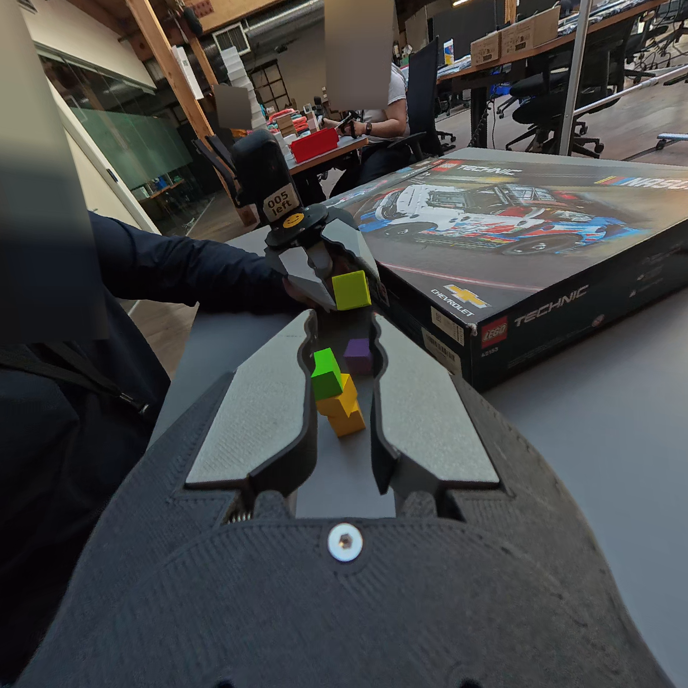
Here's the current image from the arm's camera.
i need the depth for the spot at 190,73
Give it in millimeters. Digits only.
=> 3258
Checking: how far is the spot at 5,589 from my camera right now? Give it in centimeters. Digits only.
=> 31.4
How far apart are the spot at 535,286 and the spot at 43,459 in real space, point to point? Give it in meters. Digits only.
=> 0.500
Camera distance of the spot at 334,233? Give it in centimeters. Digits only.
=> 27.5
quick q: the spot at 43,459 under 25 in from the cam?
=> yep
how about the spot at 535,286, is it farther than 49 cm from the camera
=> nope
